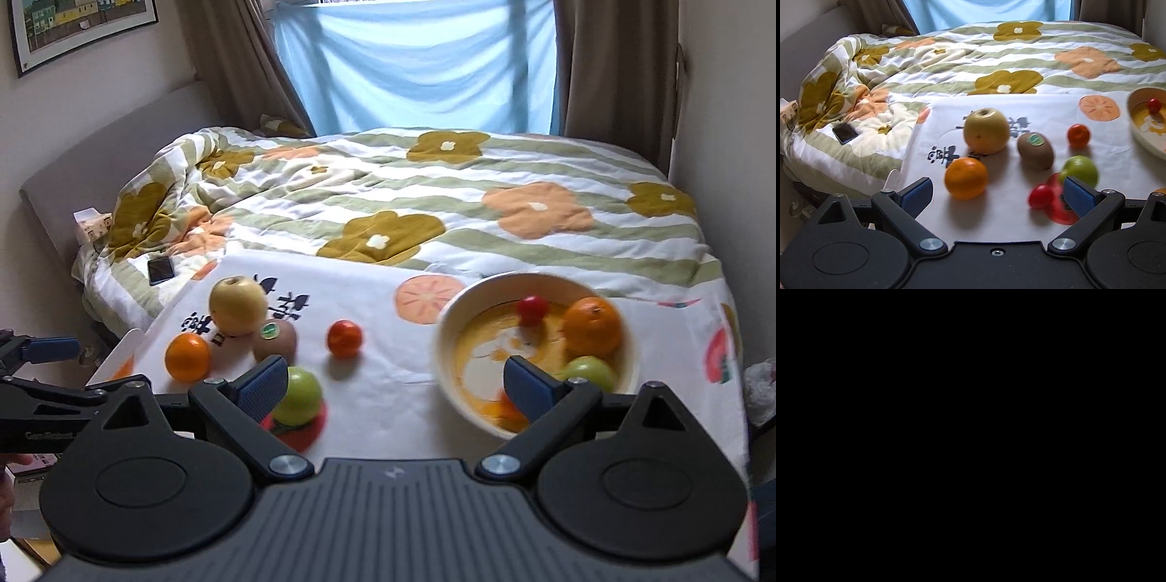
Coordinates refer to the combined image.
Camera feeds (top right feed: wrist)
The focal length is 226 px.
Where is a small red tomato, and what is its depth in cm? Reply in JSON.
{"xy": [1040, 196], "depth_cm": 26.8}
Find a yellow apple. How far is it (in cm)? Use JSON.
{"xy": [985, 130], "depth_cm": 32.3}
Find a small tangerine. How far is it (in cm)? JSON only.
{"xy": [1078, 135], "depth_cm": 32.9}
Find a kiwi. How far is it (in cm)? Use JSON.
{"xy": [1035, 151], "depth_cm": 30.8}
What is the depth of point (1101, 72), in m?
0.832
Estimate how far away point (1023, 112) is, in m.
0.419
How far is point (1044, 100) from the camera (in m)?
0.438
